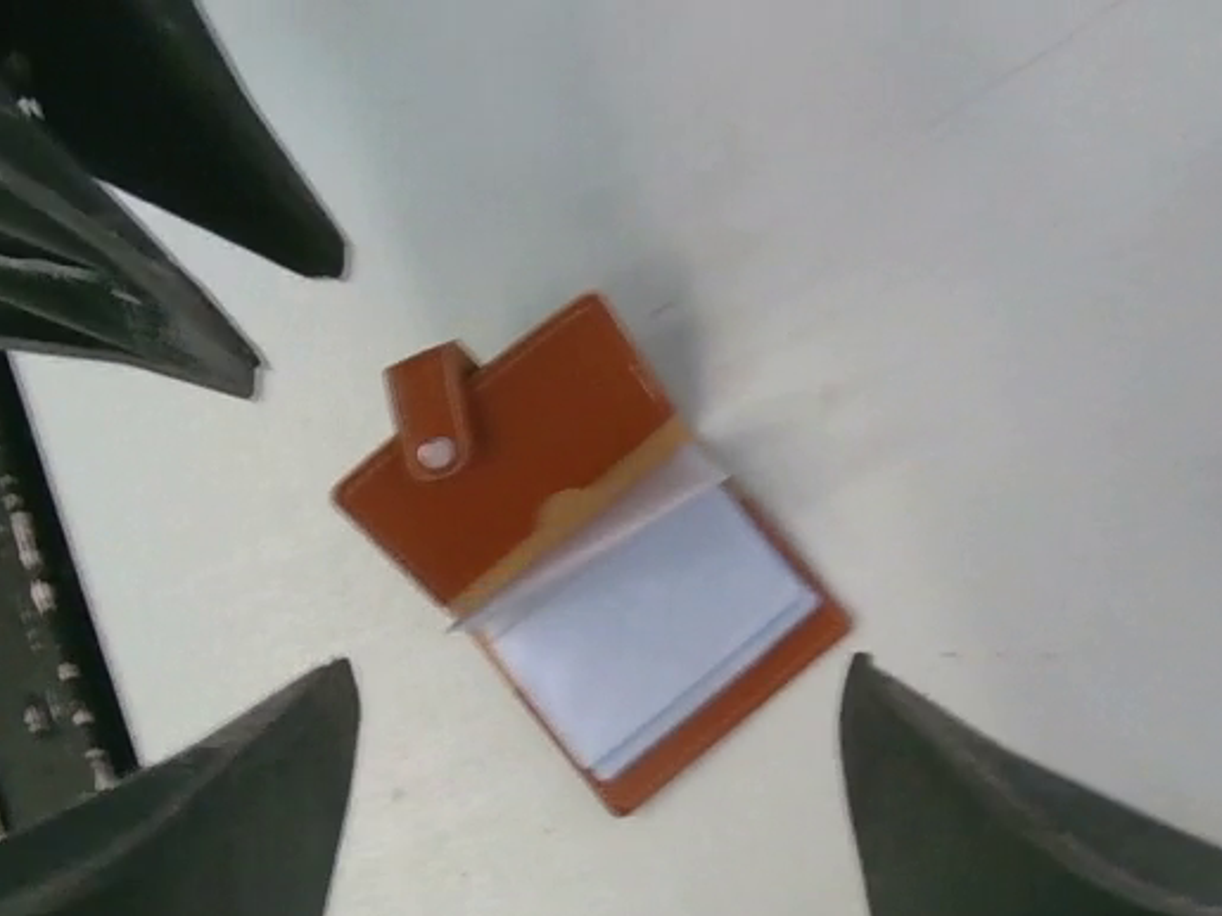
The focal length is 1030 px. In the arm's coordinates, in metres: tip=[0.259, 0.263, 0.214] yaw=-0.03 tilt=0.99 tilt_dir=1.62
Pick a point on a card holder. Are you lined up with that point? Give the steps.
Card holder: pixel (544, 499)
Spot straight below the gripper: (673, 672)
Offset right in the image ≈ -0.039 m
Offset up in the image ≈ 0.055 m
Image right, in the arm's axes = (cos(yaw), sin(yaw)) = (cos(-0.03), sin(-0.03)) = (1.000, -0.030)
Image up, in the arm's axes = (-sin(yaw), cos(yaw)) = (0.030, 1.000)
Move = offset right × image right + offset up × image up = -0.039 × (1.000, -0.030) + 0.055 × (0.030, 1.000) = (-0.037, 0.056) m
Target = tip + move = (0.259, 0.263) + (-0.037, 0.056) = (0.222, 0.319) m
Distance to move = √((-0.037)² + 0.056²) = 0.067 m
Lined up (within 0.02 m)? 0.067 ≥ 0.02, so no
